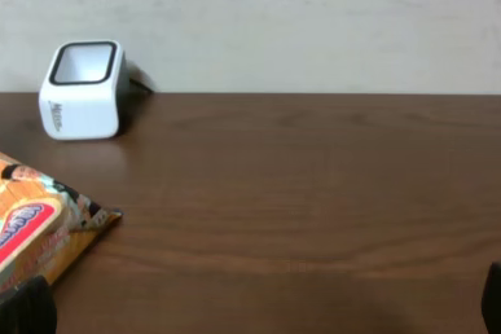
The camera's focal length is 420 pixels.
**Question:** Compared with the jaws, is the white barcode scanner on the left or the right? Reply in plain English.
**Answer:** To reach the white barcode scanner, the hand has to go left.

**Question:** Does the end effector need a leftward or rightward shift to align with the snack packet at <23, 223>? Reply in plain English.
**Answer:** The snack packet at <23, 223> lies to the gripper's left.

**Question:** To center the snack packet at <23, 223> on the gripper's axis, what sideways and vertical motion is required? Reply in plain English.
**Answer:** The alignment correction needed for the snack packet at <23, 223> in the tool frame is 0.164m left and 0.090m down.

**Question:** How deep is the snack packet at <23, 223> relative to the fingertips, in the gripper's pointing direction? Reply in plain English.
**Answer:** Along where the gripper points, the separation between its tips and the snack packet at <23, 223> is 0.170m.

